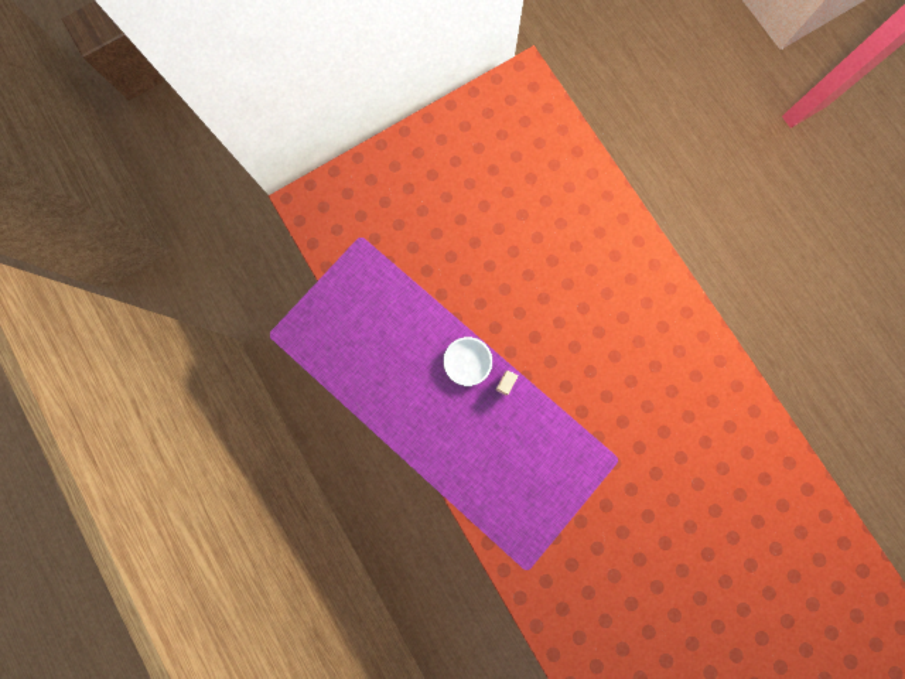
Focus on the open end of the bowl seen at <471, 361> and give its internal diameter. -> around 3 inches
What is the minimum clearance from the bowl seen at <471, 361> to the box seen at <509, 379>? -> around 1 inch
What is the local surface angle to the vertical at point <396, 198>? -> around 90 degrees
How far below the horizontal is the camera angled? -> around 82 degrees
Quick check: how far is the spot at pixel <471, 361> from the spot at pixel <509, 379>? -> around 3 inches
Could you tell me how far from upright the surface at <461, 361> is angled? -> around 88 degrees
